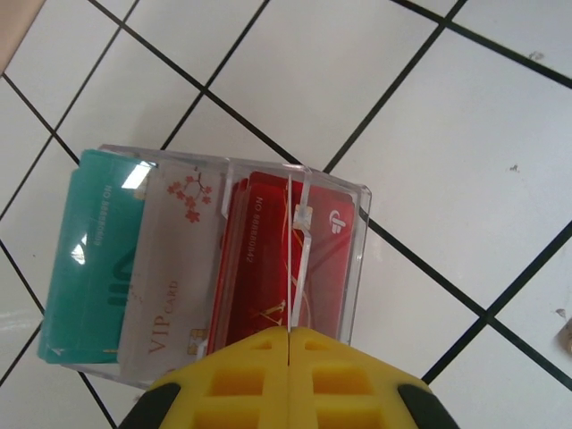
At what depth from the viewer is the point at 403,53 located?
0.178 metres

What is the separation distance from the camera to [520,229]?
0.150 metres

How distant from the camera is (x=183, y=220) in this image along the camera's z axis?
0.150 metres

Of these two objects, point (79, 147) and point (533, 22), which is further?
point (79, 147)

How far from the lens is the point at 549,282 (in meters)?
0.144

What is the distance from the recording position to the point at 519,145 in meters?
0.154

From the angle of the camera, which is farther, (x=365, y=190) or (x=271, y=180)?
(x=365, y=190)

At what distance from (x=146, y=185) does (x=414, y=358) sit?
14.3 cm

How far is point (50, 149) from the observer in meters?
0.275

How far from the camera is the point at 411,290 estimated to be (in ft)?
0.538

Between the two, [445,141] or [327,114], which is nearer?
[445,141]

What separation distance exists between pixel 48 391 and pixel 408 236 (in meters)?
0.263

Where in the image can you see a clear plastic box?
[356,241]

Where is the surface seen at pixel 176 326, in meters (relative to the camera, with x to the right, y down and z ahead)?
(-0.044, 0.045, 0.145)

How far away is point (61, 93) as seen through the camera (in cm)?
27.8

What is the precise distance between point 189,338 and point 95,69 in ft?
0.751

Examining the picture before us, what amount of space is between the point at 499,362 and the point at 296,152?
13.6cm

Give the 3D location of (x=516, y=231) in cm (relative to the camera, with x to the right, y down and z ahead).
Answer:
(10.0, 0.7, 15.1)
